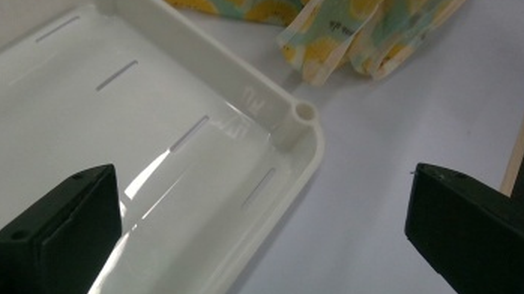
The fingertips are 8.2 centimeters off the table.
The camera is 18.4 centimeters above the table.
